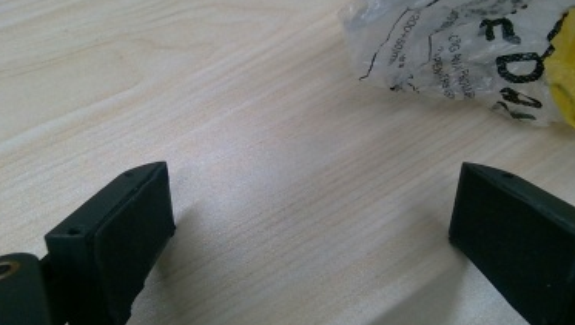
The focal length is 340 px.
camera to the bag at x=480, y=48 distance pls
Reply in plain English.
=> From the viewpoint of this photo, the bag at x=480, y=48 is 9.9 centimeters away.
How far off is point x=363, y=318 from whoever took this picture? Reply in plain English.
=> The camera sees point x=363, y=318 at a depth of 9.1 centimeters.
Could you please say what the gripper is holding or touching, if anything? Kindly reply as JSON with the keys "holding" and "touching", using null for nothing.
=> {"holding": null, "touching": null}
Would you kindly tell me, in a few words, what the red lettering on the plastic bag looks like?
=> The lettering is black, not red.
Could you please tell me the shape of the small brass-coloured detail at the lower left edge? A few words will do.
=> Round, like a ring
